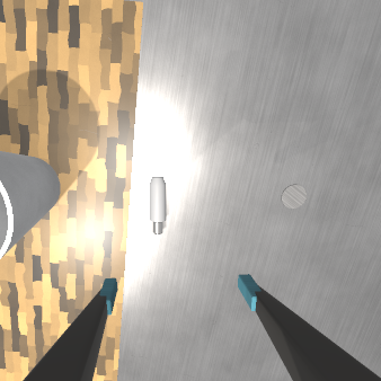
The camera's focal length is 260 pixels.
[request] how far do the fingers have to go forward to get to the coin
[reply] 126 millimeters
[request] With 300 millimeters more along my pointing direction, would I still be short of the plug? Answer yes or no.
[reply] no
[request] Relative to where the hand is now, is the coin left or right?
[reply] right
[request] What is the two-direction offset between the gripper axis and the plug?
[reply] 8 millimeters to the left, 15 millimeters up
